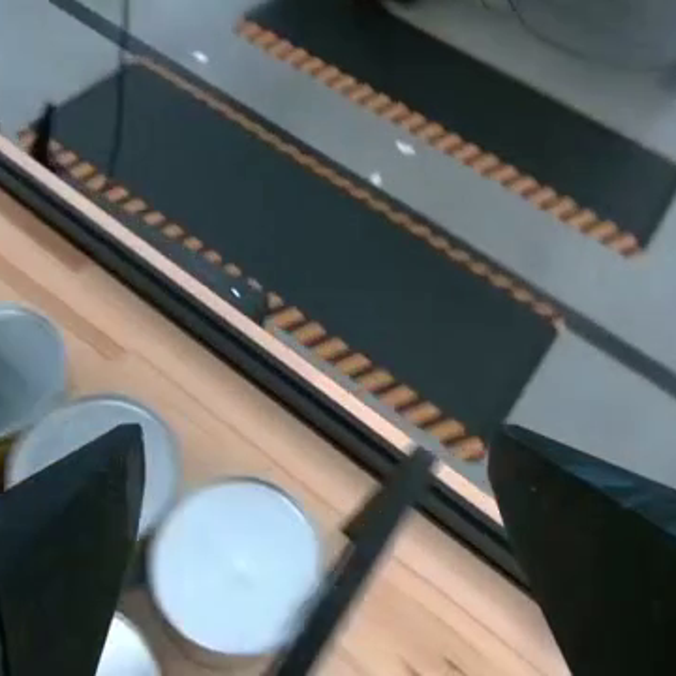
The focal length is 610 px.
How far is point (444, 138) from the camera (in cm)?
173.2
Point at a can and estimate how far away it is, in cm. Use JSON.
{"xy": [233, 547], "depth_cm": 23.6}
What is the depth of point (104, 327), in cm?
44.0
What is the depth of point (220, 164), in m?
1.592
